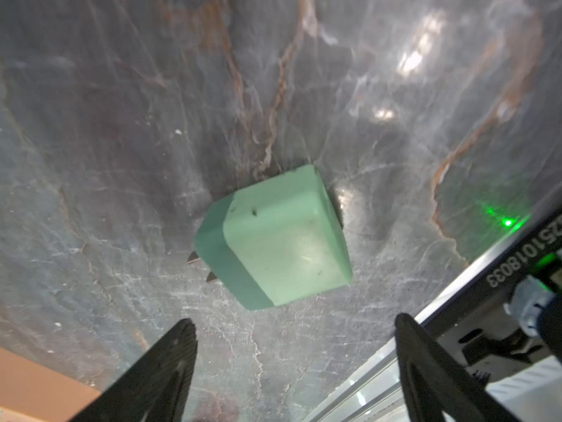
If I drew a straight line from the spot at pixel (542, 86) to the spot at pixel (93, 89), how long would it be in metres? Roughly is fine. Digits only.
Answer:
0.14
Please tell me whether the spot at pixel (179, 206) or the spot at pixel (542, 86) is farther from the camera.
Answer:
spot at pixel (179, 206)
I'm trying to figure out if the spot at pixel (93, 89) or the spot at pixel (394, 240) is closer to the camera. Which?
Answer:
spot at pixel (93, 89)
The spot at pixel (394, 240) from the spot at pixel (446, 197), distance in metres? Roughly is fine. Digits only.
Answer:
0.03
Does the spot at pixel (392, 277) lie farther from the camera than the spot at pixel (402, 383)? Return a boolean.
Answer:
True
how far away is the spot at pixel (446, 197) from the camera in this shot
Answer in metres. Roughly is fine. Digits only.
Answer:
0.09
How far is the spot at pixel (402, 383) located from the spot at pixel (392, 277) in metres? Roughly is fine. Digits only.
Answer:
0.04
